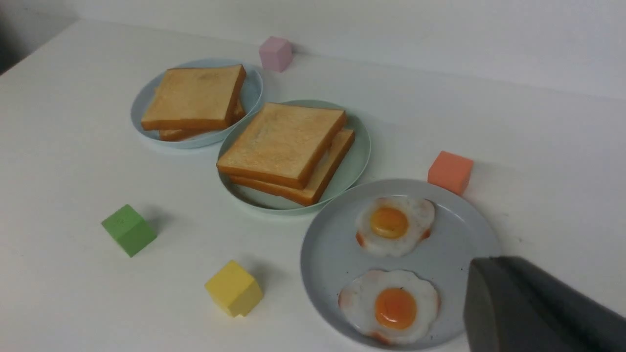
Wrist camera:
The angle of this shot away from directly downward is 43°.
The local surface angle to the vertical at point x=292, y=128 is 81°.
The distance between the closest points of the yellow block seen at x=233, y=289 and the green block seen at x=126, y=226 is 4.5 inches.
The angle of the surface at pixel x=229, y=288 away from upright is 86°.
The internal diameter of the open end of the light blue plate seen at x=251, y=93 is 7.1 inches.
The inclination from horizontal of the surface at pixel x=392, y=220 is 2°.
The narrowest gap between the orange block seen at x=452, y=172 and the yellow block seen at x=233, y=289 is 8.1 inches.
